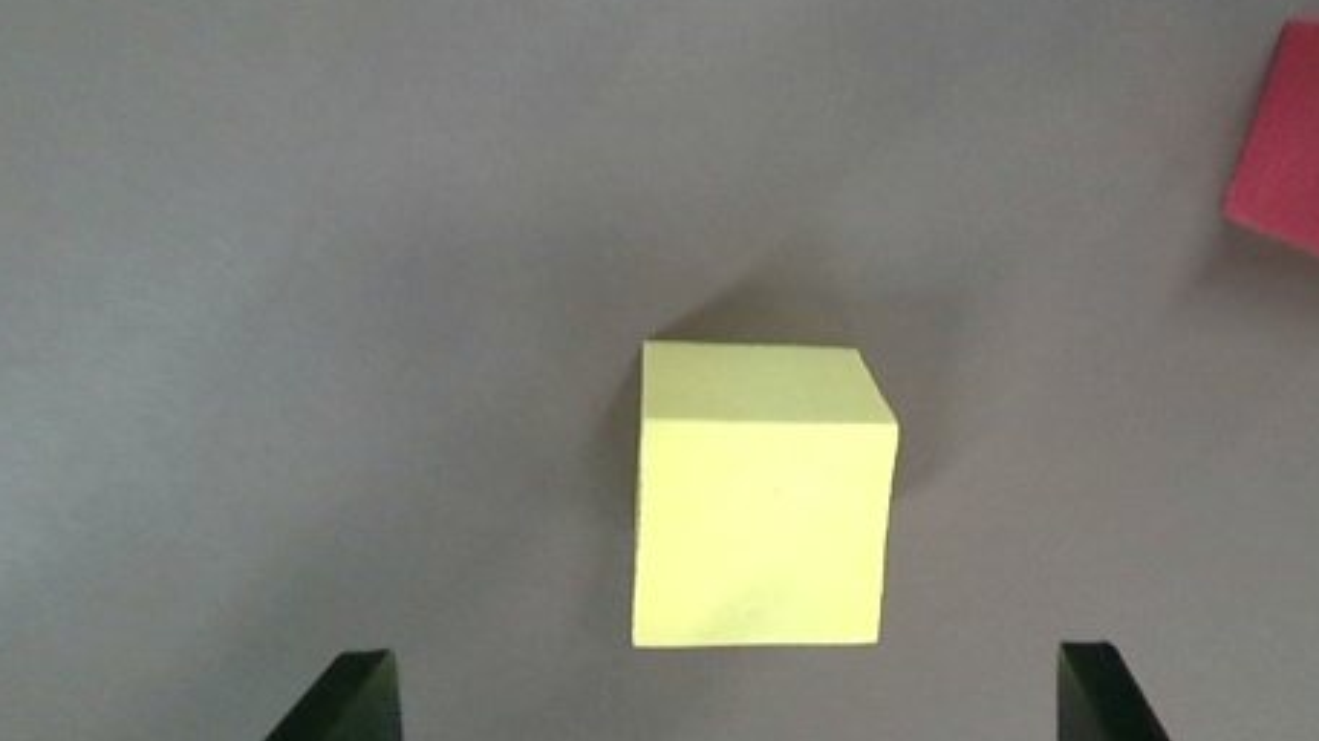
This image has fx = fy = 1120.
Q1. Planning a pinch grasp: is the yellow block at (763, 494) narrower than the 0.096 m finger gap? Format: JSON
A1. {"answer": true}

